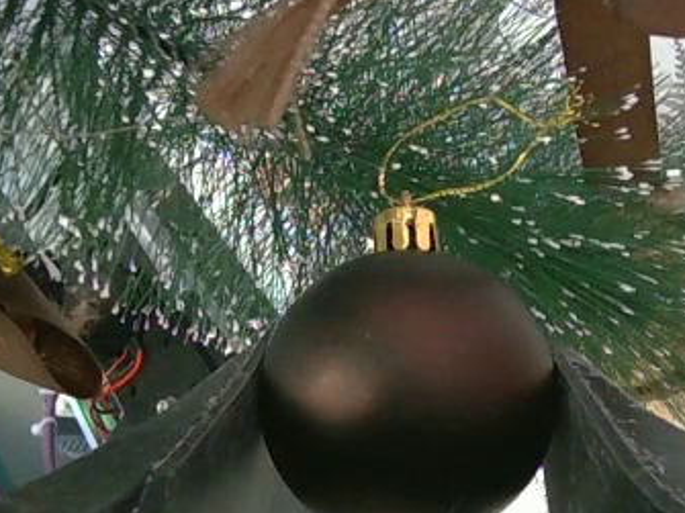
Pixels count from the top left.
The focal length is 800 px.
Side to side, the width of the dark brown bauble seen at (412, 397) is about 47mm.
